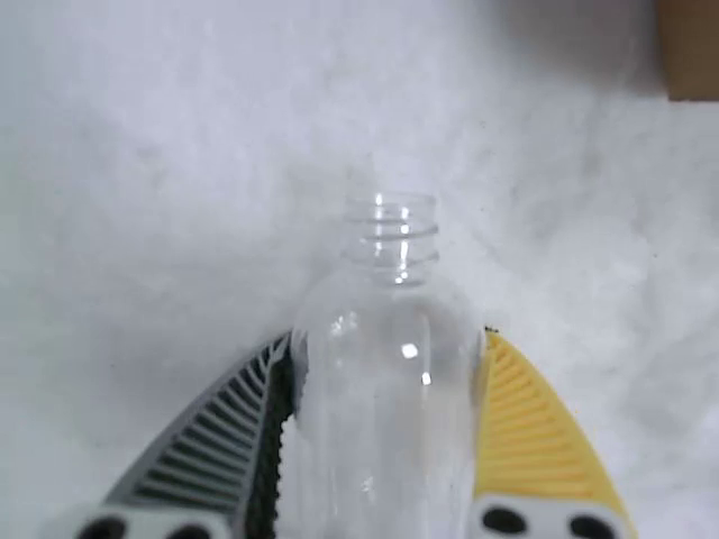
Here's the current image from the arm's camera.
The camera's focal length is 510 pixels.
**Question:** Pixel [653, 280] is how far from pixel [655, 256] (millimeters)?
**Answer:** 6 mm

**Question:** Work out how far pixel [562, 395] is from the camera's viewpoint. Answer in millimeters.
**Answer:** 136 mm

**Question:** Distance between pixel [110, 465] and pixel [26, 450] please
Answer in millimeters.
**Answer:** 26 mm

**Question:** How far off is pixel [373, 48] from pixel [562, 395] (millimeters)?
**Answer:** 100 mm

